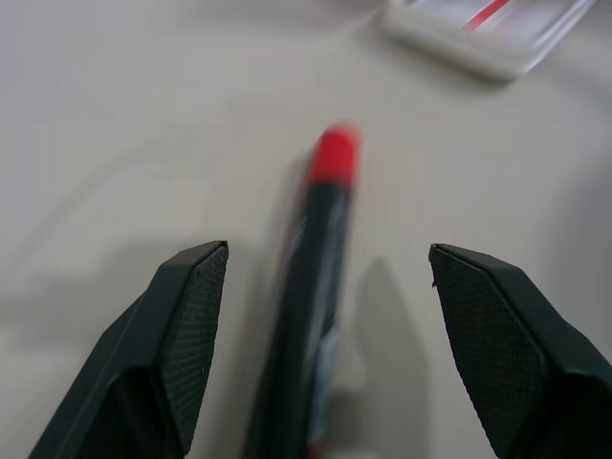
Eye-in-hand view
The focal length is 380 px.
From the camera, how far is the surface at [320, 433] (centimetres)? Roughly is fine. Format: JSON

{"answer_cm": 9}

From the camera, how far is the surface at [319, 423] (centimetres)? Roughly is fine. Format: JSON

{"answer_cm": 9}

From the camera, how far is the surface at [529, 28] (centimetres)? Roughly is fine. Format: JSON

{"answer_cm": 19}

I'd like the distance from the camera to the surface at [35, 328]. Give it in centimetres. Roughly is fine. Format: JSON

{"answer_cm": 11}

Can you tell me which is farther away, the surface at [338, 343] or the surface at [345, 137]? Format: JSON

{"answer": "surface at [345, 137]"}

